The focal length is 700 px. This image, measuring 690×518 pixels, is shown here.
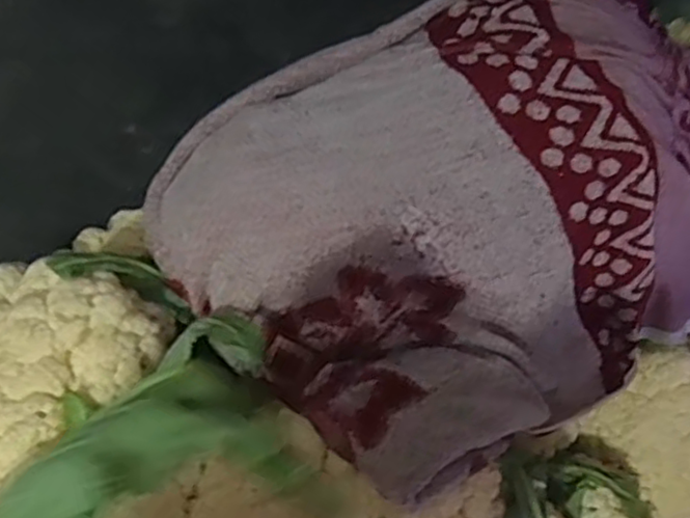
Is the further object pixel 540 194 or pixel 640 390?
pixel 640 390

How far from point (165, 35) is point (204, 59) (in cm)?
4.0

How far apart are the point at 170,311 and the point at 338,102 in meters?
0.198

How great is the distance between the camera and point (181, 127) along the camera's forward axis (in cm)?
66.4

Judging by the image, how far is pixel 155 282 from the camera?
1.755ft

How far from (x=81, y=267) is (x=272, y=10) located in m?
0.272

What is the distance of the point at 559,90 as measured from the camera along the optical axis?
480 mm

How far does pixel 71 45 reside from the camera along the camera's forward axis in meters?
0.567

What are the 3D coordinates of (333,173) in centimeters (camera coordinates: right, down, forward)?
(-0.6, -5.5, 45.6)

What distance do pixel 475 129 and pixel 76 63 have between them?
1.072ft

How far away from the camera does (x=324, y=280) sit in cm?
45.7

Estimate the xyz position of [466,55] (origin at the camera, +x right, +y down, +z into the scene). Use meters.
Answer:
(0.087, -0.145, 0.487)

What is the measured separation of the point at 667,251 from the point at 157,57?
469 millimetres

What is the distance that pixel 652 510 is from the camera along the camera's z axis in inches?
25.56

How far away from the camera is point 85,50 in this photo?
576 millimetres

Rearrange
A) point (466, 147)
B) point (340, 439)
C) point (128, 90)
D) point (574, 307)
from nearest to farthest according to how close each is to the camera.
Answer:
point (340, 439) → point (466, 147) → point (574, 307) → point (128, 90)

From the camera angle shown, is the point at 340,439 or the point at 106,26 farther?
the point at 106,26

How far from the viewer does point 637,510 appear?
1.954ft

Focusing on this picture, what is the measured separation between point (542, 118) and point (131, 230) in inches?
14.83

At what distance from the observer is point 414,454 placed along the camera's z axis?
16.37 inches

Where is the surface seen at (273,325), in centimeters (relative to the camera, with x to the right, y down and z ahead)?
(-4.6, 4.3, 47.2)

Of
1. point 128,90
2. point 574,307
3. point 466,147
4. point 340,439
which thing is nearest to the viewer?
point 340,439

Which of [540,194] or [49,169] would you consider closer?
[540,194]
